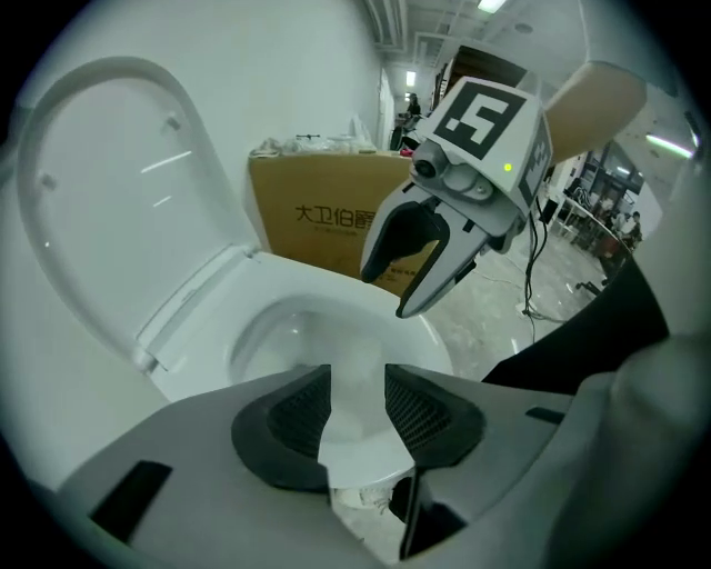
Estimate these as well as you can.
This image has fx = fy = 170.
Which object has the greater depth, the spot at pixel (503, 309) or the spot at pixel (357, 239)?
spot at pixel (503, 309)
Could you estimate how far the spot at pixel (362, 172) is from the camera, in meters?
0.499
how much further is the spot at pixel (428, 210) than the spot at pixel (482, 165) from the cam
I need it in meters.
0.070
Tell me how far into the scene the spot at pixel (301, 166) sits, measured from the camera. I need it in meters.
0.525
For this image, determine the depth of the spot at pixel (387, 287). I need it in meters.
0.846
